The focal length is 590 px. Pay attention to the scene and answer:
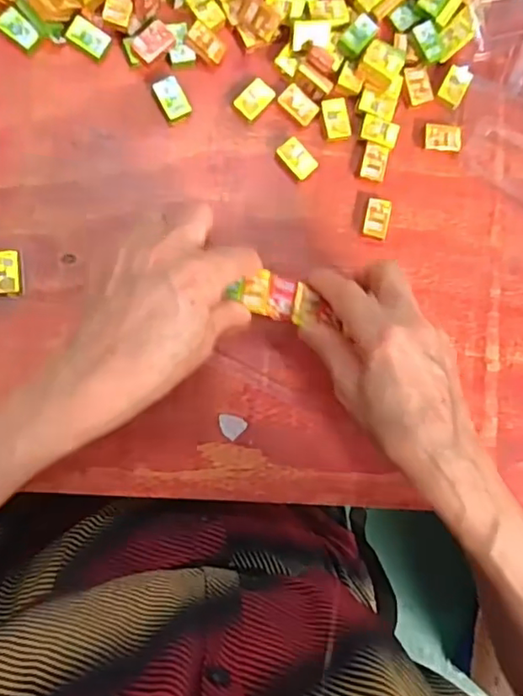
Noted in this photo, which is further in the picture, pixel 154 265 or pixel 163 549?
pixel 163 549

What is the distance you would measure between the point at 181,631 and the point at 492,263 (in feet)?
1.05

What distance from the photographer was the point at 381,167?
407 millimetres

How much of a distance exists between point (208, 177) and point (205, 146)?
21 mm

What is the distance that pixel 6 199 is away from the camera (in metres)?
0.36

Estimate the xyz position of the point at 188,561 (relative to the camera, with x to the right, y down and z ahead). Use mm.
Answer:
(-48, 139, 375)

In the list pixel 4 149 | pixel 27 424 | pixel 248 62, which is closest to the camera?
pixel 27 424

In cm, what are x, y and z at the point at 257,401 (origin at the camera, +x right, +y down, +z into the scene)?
(-0.3, 3.6, 38.8)

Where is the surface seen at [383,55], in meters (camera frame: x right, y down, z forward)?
(0.079, -0.190, 0.392)

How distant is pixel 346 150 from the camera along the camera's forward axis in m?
0.41

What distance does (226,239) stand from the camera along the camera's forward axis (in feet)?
1.28

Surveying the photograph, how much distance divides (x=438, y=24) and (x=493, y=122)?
77 millimetres

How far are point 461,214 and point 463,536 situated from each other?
0.23 meters

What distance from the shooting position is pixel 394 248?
0.42 metres

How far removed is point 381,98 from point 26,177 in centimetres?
24.3

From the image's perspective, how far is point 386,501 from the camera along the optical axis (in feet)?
1.29

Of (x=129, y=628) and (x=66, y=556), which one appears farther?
(x=66, y=556)

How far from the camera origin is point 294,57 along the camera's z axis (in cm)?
39.7

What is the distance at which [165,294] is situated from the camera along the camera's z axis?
28.1 cm

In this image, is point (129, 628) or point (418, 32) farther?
point (418, 32)

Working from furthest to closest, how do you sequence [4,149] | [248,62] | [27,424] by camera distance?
[248,62]
[4,149]
[27,424]

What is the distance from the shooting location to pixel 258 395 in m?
0.39

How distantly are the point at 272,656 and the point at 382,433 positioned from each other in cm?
12.8
